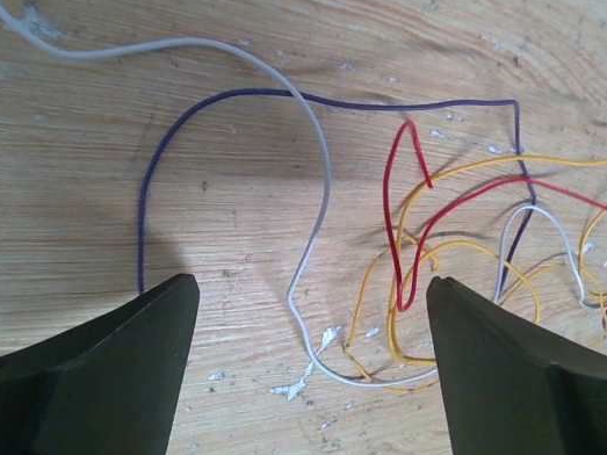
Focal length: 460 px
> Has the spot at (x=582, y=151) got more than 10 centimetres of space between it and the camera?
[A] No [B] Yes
[B]
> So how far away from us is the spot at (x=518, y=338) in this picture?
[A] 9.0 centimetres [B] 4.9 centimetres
[A]
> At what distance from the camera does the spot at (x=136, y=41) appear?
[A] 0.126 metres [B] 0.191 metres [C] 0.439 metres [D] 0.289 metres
[A]
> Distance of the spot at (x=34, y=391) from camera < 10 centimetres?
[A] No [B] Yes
[B]
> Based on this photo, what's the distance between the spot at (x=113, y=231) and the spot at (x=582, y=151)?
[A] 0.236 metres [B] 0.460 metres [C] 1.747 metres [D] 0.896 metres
[A]
